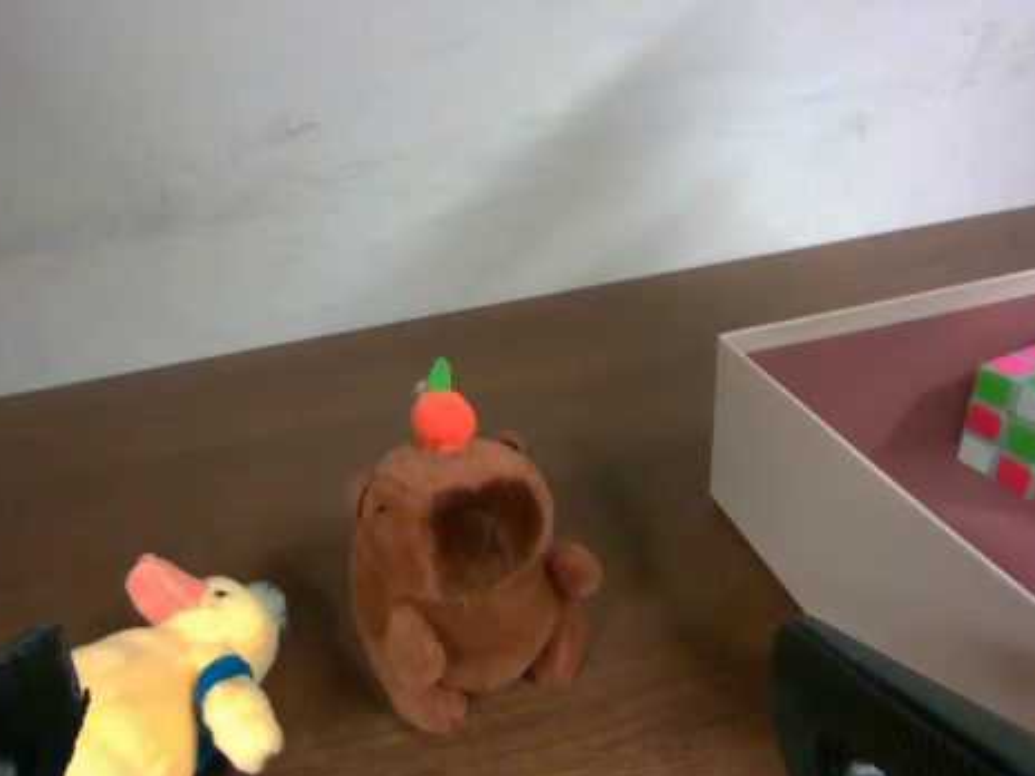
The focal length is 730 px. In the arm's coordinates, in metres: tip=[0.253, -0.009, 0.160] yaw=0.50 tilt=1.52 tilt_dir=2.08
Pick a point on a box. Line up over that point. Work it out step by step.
Box: pixel (987, 589)
Where the gripper would land: below the picture
Error right in the picture ≈ 0.145 m
Error up in the picture ≈ 0.085 m
Picture right, in the arm's axes = (cos(yaw), sin(yaw)) = (cos(0.50), sin(0.50)) = (0.878, 0.479)
Picture up, in the arm's axes = (-sin(yaw), cos(yaw)) = (-0.479, 0.878)
Move = error right × picture right + error up × picture up = 0.145 × (0.878, 0.479) + 0.085 × (-0.479, 0.878) = (0.087, 0.144) m
Target = tip + move = (0.253, -0.009) + (0.087, 0.144) = (0.340, 0.135) m
Distance to move = √(0.087² + 0.144²) = 0.168 m
Lined up already (within 0.02 m)? 0.168 ≥ 0.02, so no
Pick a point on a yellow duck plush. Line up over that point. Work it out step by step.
Yellow duck plush: pixel (172, 672)
Where the gripper would land: below the picture
Error right in the picture ≈ -0.112 m
Error up in the picture ≈ 0.114 m
Picture right, in the arm's axes = (cos(yaw), sin(yaw)) = (cos(0.50), sin(0.50)) = (0.878, 0.479)
Picture up, in the arm's axes = (-sin(yaw), cos(yaw)) = (-0.479, 0.878)
Move = error right × picture right + error up × picture up = -0.112 × (0.878, 0.479) + 0.114 × (-0.479, 0.878) = (-0.153, 0.046) m
Target = tip + move = (0.253, -0.009) + (-0.153, 0.046) = (0.100, 0.037) m
Distance to move = √((-0.153)² + 0.046²) = 0.160 m
Lined up already (within 0.02 m)? 0.160 ≥ 0.02, so no
